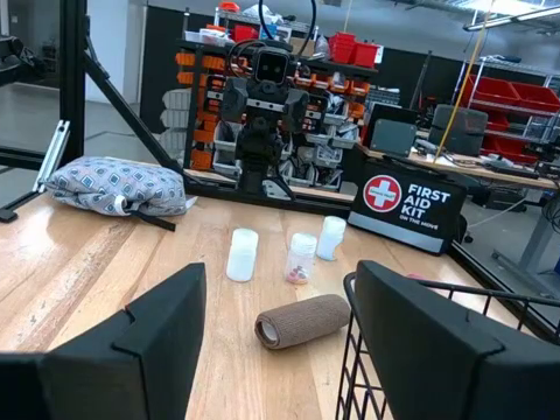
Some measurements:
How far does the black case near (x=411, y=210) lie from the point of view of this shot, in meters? Approximately 0.653 m
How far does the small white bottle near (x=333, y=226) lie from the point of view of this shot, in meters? Approximately 0.568 m
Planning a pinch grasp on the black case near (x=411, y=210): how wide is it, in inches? Approximately 6.8 in
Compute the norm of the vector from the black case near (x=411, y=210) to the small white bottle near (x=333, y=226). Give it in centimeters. Approximately 18.0 cm
